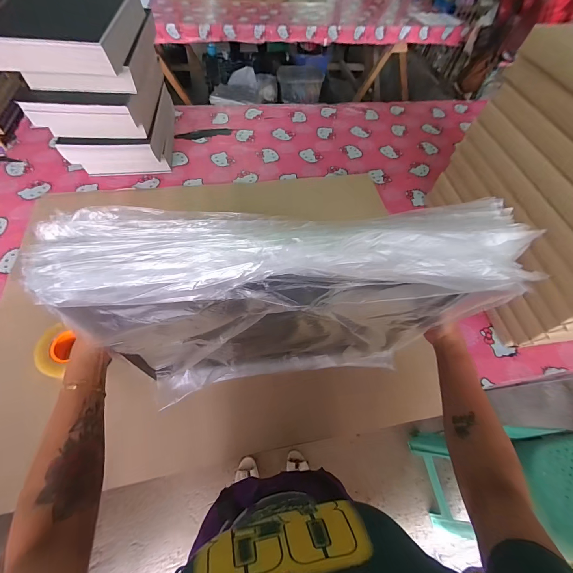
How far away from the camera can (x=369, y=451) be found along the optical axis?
1379mm

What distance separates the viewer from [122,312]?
31.5 cm

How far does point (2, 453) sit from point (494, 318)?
113.5cm

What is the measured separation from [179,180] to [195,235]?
0.764 metres

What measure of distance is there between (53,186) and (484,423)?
1235 millimetres

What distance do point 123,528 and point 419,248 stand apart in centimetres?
155.5

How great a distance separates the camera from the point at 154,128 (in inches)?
34.21

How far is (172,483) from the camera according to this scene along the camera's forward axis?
1.228m

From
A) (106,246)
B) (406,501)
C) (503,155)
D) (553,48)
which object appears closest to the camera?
(106,246)

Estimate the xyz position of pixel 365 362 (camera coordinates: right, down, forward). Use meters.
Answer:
(0.178, 0.173, 0.633)

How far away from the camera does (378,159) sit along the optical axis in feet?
3.535

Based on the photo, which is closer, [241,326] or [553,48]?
[241,326]

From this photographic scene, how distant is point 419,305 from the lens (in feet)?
1.372

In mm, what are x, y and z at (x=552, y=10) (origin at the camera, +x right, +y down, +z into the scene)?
(1209, -1254, 1269)

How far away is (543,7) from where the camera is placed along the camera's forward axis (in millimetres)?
1291

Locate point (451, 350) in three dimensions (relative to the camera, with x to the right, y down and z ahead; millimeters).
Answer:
(266, 103, 449)

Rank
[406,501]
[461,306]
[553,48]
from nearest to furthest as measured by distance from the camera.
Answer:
[461,306] → [553,48] → [406,501]

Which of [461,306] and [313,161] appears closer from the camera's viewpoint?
[461,306]

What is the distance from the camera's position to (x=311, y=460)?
1.338 meters

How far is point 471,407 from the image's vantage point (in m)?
0.416

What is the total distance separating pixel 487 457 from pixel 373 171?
36.47 inches

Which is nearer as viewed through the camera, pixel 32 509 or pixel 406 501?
pixel 32 509

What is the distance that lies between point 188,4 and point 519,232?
2578 mm
